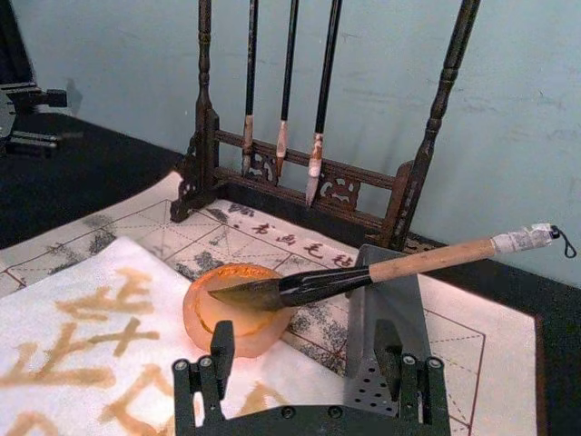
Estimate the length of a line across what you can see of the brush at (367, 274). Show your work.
Physical size: about 23.8 cm
Opposite edges: (227, 303), (559, 236)
Size in pixels = sqrt((559 - 227)^2 + (303 - 236)^2) = 339 px
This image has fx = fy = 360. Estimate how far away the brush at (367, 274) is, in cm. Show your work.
Distance from the camera = focal length * physical size / size in pixels = 360 * 23.8 / 339 = 25.3 cm
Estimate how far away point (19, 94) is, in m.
0.37
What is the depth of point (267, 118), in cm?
53.2
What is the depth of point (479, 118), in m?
0.39
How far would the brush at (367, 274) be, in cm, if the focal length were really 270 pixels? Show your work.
Distance from the camera = focal length * physical size / size in pixels = 270 * 23.8 / 339 = 19.0 cm
